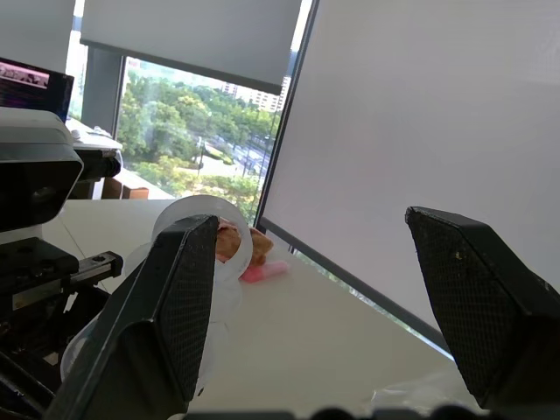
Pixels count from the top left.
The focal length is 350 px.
* **larger camera distance the point at 467,264 or the point at 45,304:** The point at 45,304.
* **real distance the point at 23,318 to the point at 467,264:** 0.160 m.
* **the point at 254,281 depth from viewpoint:** 0.610 m.
* **depth of the point at 23,318:** 0.137 m.
